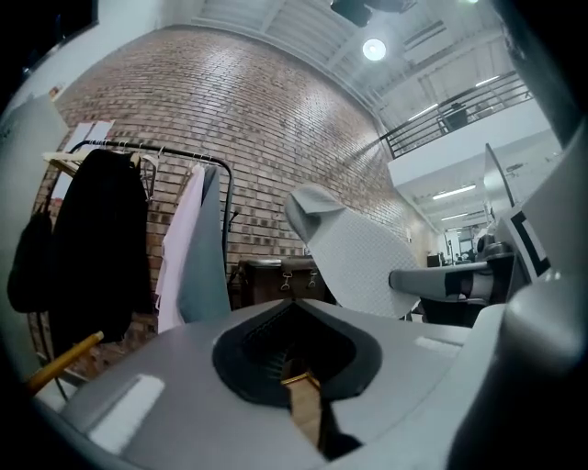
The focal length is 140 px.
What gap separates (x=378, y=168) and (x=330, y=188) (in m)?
1.706

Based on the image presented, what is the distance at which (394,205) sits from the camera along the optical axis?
230.9 cm

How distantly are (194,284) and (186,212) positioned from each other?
185mm

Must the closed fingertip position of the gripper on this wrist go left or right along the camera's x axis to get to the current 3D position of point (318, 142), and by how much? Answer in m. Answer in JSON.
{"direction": "right", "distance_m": 0.255}

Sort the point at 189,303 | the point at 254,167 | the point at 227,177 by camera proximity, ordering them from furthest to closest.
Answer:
the point at 254,167
the point at 227,177
the point at 189,303

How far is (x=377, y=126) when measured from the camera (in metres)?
3.158

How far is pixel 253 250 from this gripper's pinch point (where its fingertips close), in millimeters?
761

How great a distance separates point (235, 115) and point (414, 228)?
4.397 meters

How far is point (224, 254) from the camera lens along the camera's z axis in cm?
52.8

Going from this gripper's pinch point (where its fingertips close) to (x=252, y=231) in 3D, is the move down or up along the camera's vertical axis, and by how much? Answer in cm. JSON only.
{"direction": "up", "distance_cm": 5.8}

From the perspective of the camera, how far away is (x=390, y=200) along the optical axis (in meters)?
2.239

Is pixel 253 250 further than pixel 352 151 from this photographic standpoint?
No

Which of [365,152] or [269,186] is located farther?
[365,152]

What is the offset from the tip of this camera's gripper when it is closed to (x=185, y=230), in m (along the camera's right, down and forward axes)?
(-0.283, -0.058, 0.187)

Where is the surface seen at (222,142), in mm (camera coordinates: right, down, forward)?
(-505, -635, 814)

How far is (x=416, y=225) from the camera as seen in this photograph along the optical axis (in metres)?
3.240

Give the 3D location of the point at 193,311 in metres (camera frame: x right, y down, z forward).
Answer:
(-0.231, 0.181, 0.250)

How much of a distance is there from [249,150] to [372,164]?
2.119 meters

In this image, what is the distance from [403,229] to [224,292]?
319.3 cm

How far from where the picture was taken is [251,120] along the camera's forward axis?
37.97 inches

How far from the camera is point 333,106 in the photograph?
187.2 centimetres

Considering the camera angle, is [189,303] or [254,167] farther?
[254,167]

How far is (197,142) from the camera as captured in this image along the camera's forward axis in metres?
0.719

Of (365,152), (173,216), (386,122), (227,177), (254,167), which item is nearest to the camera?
(173,216)

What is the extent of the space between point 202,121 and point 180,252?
3.474 feet

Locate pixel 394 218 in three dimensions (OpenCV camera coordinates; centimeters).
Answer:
(180.8, -26.4, 218.9)

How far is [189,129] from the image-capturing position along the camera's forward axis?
690 millimetres
